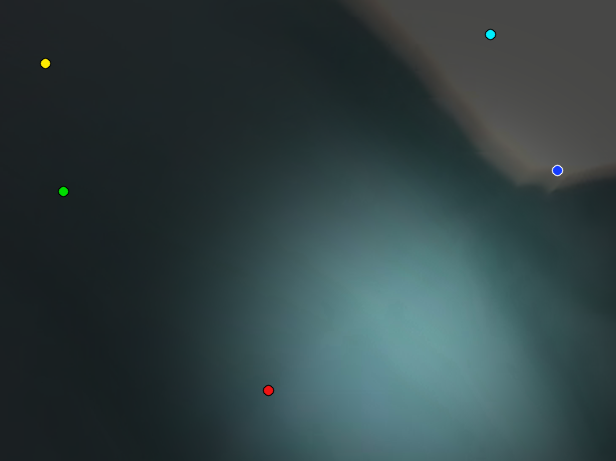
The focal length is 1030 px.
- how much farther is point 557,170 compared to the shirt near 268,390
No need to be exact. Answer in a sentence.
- Point 557,170 is farther by 0.11 meters.
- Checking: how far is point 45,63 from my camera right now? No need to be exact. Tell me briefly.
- 0.45 meters, roughly.
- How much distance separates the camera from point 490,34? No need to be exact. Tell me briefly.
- About 0.53 meters.
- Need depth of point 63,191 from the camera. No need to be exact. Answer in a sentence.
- It's roughly 0.41 meters from the lens.
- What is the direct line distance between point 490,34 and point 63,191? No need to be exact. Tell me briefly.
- Approximately 0.24 meters.
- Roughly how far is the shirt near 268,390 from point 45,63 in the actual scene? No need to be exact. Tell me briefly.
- Roughly 0.18 meters in a straight line.
